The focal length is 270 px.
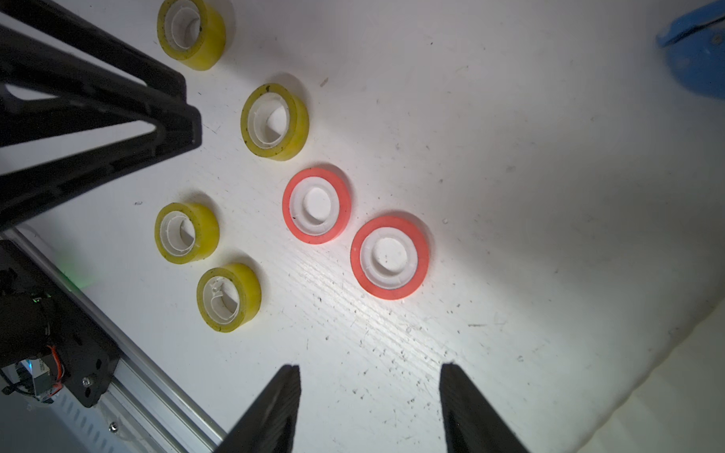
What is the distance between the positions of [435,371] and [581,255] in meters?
0.114

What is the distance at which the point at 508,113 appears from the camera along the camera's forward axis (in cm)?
16.1

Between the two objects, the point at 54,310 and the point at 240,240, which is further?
the point at 54,310

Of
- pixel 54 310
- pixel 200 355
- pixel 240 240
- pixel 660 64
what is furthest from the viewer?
pixel 54 310

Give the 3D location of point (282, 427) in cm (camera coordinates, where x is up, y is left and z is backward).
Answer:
(-5.5, 2.4, -8.0)

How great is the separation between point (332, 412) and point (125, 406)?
226 millimetres

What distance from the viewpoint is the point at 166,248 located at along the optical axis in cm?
21.9

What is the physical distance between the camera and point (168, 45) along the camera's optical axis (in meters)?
0.204

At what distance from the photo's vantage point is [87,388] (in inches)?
10.61

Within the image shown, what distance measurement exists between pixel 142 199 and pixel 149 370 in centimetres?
15.2

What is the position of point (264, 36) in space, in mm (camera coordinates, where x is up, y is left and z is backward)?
(133, 74, -201)

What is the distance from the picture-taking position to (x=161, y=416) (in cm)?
25.9

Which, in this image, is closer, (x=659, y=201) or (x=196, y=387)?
(x=659, y=201)

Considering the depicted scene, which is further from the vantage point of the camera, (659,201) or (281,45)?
(281,45)

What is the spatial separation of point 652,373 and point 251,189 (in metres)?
0.283

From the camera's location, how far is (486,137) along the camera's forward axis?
16.5 centimetres

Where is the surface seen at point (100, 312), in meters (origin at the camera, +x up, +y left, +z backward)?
(-0.081, 0.266, -0.274)

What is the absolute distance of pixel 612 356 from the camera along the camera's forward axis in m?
0.155

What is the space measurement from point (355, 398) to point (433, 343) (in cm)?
7.4

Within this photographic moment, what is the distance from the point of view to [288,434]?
85 millimetres

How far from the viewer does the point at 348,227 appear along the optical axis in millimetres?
194

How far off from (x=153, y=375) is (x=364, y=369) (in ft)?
0.701

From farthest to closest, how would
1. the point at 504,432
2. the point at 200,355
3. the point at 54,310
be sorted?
the point at 54,310, the point at 200,355, the point at 504,432
